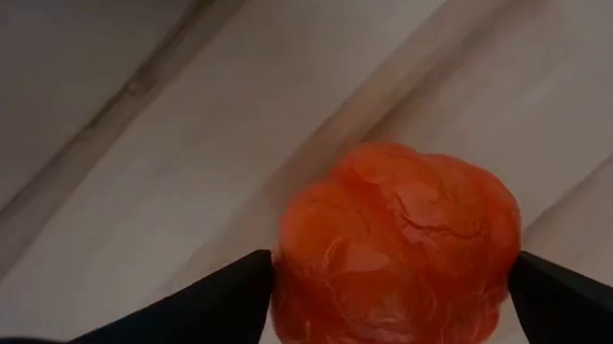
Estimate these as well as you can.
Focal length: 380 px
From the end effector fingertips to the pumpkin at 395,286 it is 2.4 centimetres.
